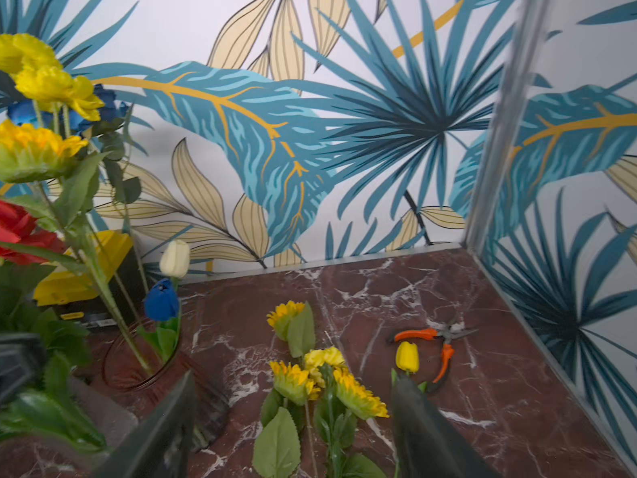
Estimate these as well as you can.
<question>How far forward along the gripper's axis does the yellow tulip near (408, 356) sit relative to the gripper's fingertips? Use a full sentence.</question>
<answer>To be level with the yellow tulip near (408, 356), the gripper must still advance 10.5 in.</answer>
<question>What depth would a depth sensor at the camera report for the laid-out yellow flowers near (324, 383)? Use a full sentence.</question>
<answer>The laid-out yellow flowers near (324, 383) are at a depth of 17.9 in.</answer>
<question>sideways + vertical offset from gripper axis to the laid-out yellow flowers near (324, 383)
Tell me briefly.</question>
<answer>You'd move 2.1 in right and 12.8 in down.</answer>
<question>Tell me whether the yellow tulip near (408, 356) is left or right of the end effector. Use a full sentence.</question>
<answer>Measured against the claw, the yellow tulip near (408, 356) lies right.</answer>
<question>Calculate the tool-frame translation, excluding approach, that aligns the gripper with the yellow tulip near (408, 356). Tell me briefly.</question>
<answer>It's 7.8 in right and 11.7 in down.</answer>
